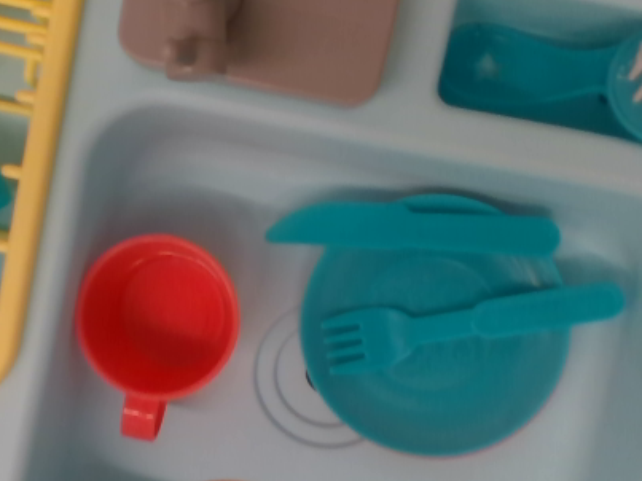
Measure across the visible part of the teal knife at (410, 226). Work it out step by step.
True size ≈ 10.1 cm
Edge pixels: (280, 221), (558, 233)
Size in pixels = √((558 − 280)² + (233 − 221)²) = 278 px
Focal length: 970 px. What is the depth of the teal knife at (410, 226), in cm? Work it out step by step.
Depth = focal length × true size ÷ size in pixels = 970 × 10.1 ÷ 278 = 35.2 cm
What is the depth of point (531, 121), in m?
0.314
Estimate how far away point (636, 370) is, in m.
0.344
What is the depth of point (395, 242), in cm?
36.2
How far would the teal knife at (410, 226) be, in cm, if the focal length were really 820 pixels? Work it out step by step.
Depth = focal length × true size ÷ size in pixels = 820 × 10.1 ÷ 278 = 29.8 cm
